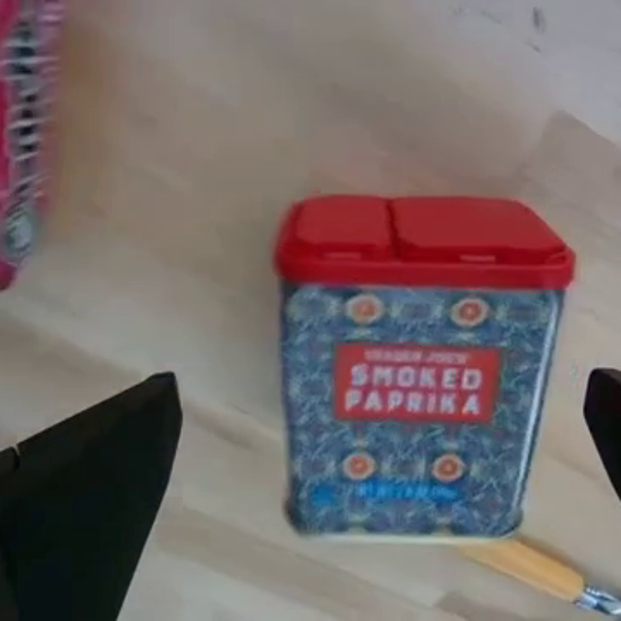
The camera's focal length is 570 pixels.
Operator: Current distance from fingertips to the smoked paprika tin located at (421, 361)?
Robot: The smoked paprika tin located at (421, 361) is 0.020 meters away.
